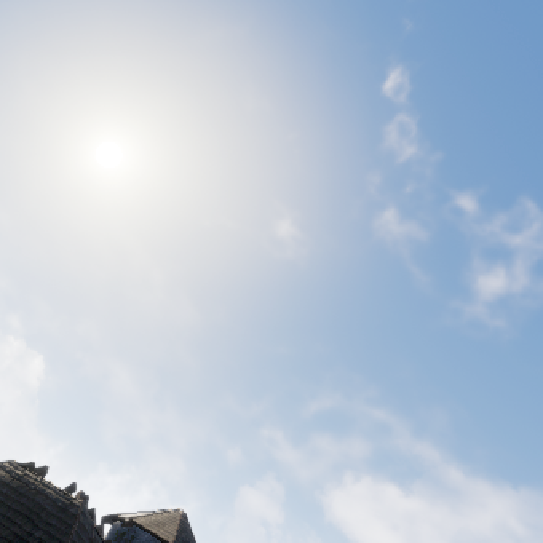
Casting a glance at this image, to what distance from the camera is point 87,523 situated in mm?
15511

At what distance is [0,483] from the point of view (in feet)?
49.6

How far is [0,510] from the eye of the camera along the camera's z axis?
1413cm

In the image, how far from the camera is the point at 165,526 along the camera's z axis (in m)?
25.7

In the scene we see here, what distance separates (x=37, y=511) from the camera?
14474 mm
